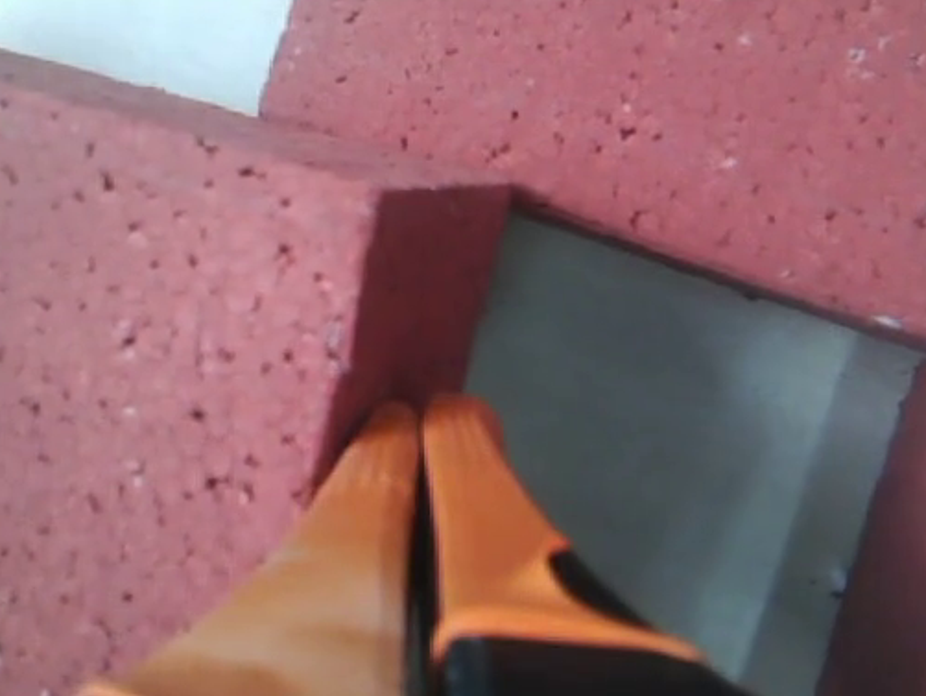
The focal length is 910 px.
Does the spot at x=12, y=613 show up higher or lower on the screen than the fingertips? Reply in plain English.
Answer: In the shot, the spot at x=12, y=613 appears lower than the fingertips.
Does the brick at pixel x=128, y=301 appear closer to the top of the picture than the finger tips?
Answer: Yes.
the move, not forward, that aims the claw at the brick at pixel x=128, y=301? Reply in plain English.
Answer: 1.4 inches left and 1.0 inches up in the gripper's own frame.
